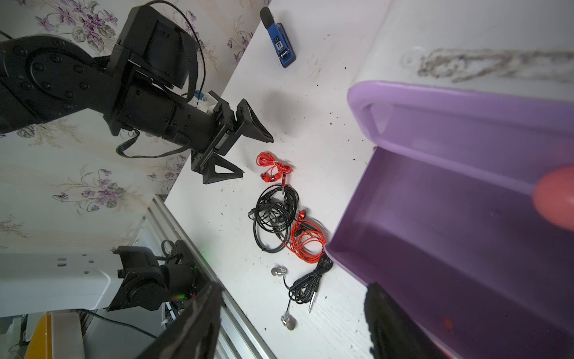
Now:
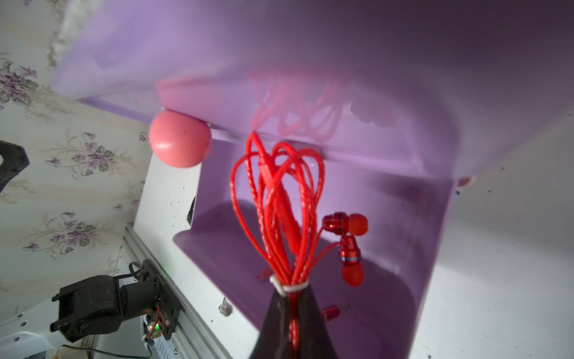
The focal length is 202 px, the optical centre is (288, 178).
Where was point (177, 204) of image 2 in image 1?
[230, 192]
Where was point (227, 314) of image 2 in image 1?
[291, 328]
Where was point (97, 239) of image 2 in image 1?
[123, 204]
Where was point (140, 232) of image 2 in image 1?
[173, 209]
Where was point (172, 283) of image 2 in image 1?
[212, 274]
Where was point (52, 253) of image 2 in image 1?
[79, 208]
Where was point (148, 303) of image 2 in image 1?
[184, 290]
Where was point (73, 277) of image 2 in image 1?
[91, 237]
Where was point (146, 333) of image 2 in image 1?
[169, 318]
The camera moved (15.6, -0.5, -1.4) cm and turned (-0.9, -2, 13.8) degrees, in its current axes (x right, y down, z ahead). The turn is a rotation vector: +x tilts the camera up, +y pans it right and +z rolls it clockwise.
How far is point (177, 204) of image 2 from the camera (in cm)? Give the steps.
In image 1: (230, 192)
Lens distortion: small
Without the rotation = (230, 192) rotated by (0.9, 2, -13.8) degrees = (242, 201)
Shift in x = 242 − 177 = 65 px
Pixels from centre = 242 − 288 = -46 px
Depth = (focal length × move right − pixels from centre × move ahead) / shift = (202 × 15.6 − (-46) × (-1.4)) / 65 = (3151.2 − 64.4) / 65 = 3086.8 / 65 = 47.5 cm
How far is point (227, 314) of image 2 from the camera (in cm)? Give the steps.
In image 1: (291, 328)
Lens distortion: small, but non-square pixels can throw off triangulation
Depth by eye ≈ 31.4 cm
